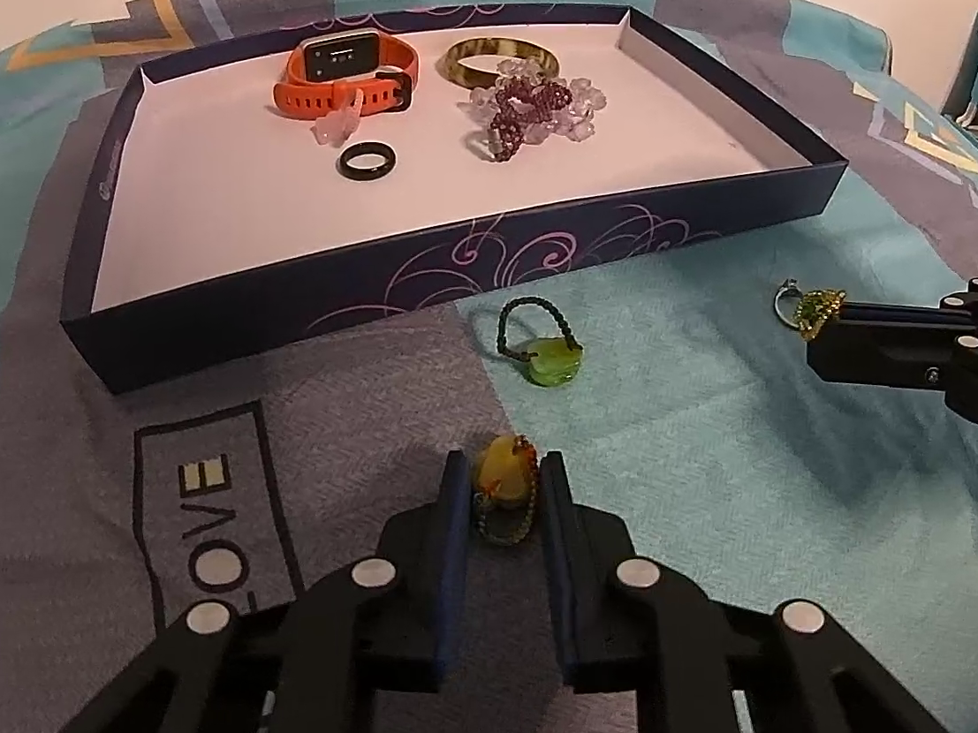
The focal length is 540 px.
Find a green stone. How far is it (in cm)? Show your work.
Location: (557, 363)
Edges: (526, 362), (580, 362)
Span in the image = 580 − 526 = 54 px
Real span ≈ 1.5 cm
Depth = focal length × real span ÷ span in the image = 540 × 1.5 ÷ 54 = 15.0 cm
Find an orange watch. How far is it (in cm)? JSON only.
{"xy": [326, 68], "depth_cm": 24.3}
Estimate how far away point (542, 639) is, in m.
0.11
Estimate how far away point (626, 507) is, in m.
0.13
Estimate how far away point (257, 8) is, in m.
0.28
